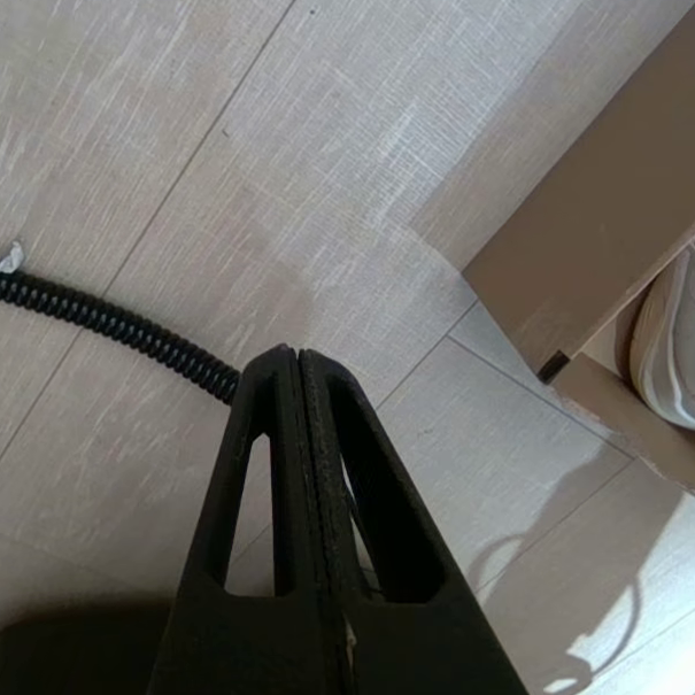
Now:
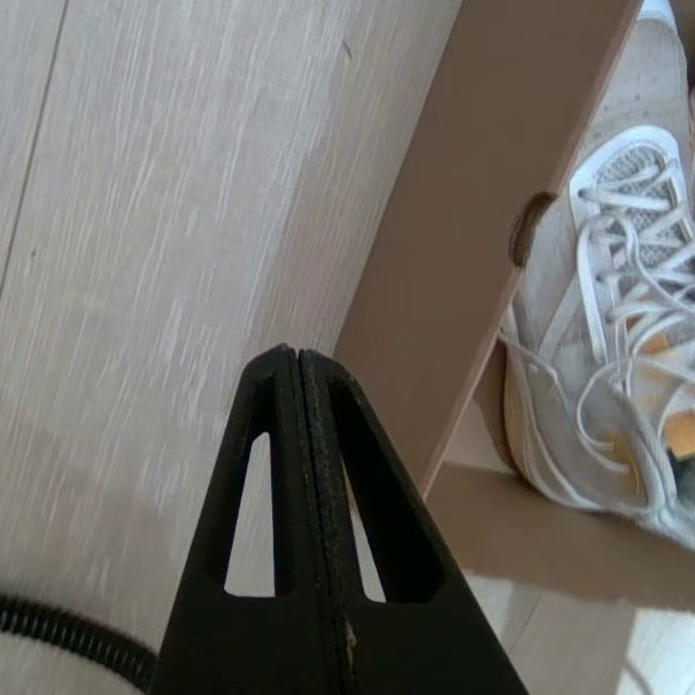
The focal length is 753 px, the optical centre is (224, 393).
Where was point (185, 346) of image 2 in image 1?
[401, 151]
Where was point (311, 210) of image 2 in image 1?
[563, 61]
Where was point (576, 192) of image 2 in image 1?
out of view
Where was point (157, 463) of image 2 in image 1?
[331, 253]
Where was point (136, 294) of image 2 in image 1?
[381, 85]
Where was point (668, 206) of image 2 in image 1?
out of view
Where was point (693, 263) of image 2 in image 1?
out of view
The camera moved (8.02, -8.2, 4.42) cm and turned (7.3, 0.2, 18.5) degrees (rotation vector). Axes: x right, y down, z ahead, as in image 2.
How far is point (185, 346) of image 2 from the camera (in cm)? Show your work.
Same point in image 1: (401, 151)
Lens distortion: small
Without the rotation = (401, 151) rotated by (-7.3, -0.2, -18.5) degrees = (324, 211)
Disparity in x = 324 − 185 = 139 px
Pixels from centre = 324 − 224 = 100 px
Depth = (focal length × move right − pixels from centre × move ahead) / disparity = (753 × 8.02 − 100 × 4.42) / 139 = (6039.06 − 442) / 139 = 5597.06 / 139 = 40.3 cm
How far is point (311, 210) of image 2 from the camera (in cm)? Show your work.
Same point in image 1: (563, 61)
Lens distortion: small
Without the rotation = (563, 61) rotated by (-7.3, -0.2, -18.5) degrees = (441, 86)
Disparity in x = 441 − 311 = 130 px
Pixels from centre = 441 − 224 = 217 px
Depth = (focal length × move right − pixels from centre × move ahead) / disparity = (753 × 8.02 − 217 × 4.42) / 130 = (6039.06 − 959.14) / 130 = 5079.92 / 130 = 39.1 cm
